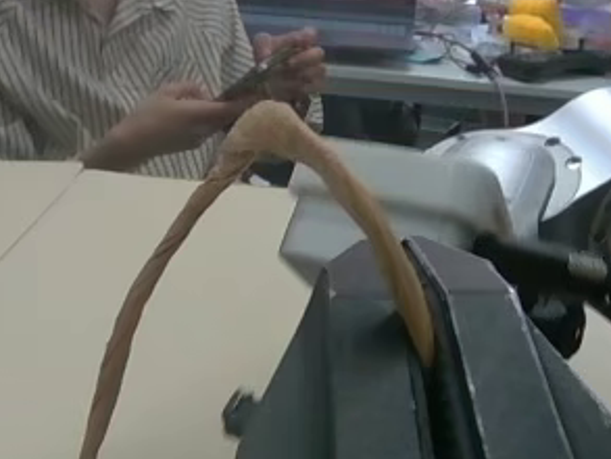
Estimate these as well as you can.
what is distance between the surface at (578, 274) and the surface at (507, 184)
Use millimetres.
The distance of the surface at (578, 274) from the surface at (507, 184) is about 59 mm.
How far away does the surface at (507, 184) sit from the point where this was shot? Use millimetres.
From the lens, the surface at (507, 184) is about 286 mm away.
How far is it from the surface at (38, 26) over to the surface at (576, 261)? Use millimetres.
The 3D distance between the surface at (38, 26) and the surface at (576, 261) comes to 848 mm.
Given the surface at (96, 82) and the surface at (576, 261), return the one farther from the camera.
Given the surface at (96, 82) and the surface at (576, 261), the farther one from the lens is the surface at (96, 82).
